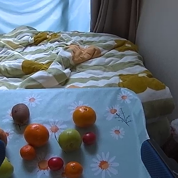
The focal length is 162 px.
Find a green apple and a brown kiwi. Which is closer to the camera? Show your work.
Green apple: at (69, 139), depth ≈ 33.8 cm
Brown kiwi: at (20, 113), depth ≈ 40.6 cm
Depths: 33.8 < 40.6
Answer: green apple
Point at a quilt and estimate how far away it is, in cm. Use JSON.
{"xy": [29, 65], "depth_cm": 89.0}
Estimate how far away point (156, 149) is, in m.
0.092
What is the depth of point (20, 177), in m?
0.309
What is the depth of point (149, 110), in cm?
62.3
